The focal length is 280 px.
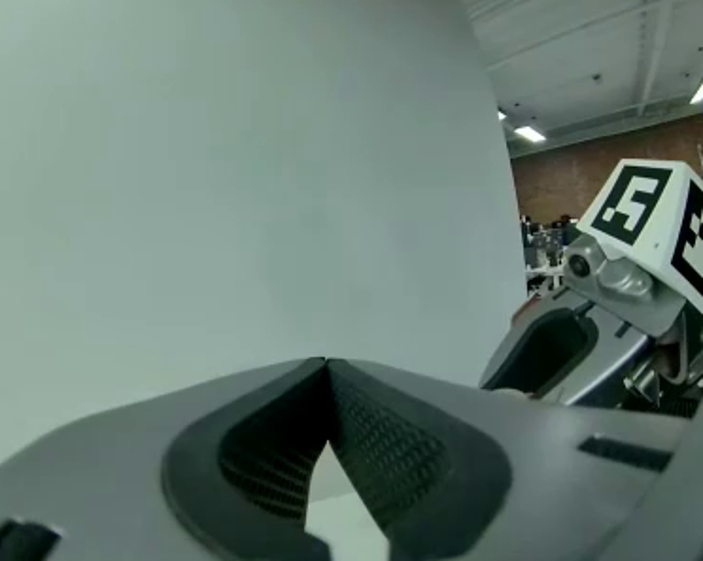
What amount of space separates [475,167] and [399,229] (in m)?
0.576

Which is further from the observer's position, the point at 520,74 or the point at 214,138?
the point at 520,74

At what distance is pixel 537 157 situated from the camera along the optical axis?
491.5cm

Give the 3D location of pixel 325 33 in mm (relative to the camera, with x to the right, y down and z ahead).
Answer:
(-52, -592, 525)

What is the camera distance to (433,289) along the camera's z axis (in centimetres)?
83.5

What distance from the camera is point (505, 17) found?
4.671 ft

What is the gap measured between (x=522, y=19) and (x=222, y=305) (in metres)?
2.681

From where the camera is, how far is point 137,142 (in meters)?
0.321

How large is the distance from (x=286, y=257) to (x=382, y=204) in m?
0.292

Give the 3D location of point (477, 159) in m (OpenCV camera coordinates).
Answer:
(0.520, -0.471, 1.044)

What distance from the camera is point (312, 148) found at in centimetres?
52.8

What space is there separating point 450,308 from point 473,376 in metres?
0.345

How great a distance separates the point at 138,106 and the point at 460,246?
94.3cm

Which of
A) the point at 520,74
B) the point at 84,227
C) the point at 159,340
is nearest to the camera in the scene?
the point at 84,227

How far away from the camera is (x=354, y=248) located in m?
0.618

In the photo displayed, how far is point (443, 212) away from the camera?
859 millimetres

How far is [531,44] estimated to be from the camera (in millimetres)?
1757

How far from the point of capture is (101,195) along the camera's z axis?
0.300m

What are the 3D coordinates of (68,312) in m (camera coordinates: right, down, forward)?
(-0.374, 0.063, 0.287)

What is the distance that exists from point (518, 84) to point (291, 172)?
138.19 inches

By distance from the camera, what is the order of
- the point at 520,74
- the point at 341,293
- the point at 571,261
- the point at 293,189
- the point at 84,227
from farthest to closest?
1. the point at 520,74
2. the point at 341,293
3. the point at 293,189
4. the point at 84,227
5. the point at 571,261

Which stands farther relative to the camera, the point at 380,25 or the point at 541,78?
the point at 541,78

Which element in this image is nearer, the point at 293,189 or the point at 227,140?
the point at 227,140
